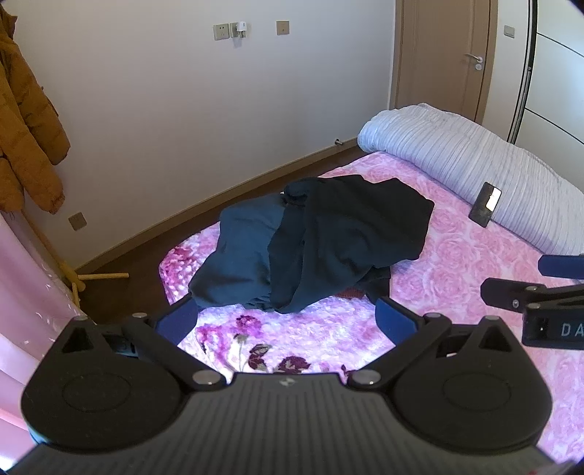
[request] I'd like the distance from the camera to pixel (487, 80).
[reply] That's 143 centimetres.
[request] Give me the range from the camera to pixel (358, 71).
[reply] Around 179 centimetres.
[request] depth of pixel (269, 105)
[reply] Close to 154 centimetres.
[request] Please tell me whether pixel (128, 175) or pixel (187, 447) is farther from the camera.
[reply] It's pixel (128, 175).
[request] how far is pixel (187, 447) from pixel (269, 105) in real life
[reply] Just about 171 centimetres.
